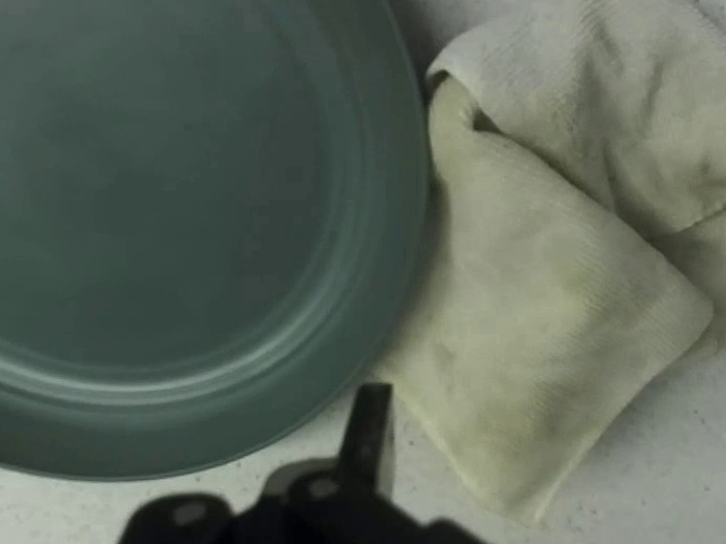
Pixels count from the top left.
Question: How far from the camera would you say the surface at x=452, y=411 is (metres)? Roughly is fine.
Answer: Looks like 0.29 m.

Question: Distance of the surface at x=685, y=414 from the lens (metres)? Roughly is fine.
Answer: I'd say 0.32 m.

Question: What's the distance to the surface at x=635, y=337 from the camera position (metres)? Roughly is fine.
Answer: About 0.27 m from the camera.

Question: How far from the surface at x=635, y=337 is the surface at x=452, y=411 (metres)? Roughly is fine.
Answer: Roughly 0.07 m in a straight line.

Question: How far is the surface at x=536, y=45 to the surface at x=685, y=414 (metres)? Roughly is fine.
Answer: Best guess: 0.18 m.

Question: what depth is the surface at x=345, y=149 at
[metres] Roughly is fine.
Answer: The depth is 0.28 m.

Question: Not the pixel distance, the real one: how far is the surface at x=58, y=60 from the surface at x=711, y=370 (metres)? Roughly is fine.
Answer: It's about 0.28 m.

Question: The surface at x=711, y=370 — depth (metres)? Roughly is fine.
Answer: I'd estimate 0.31 m.

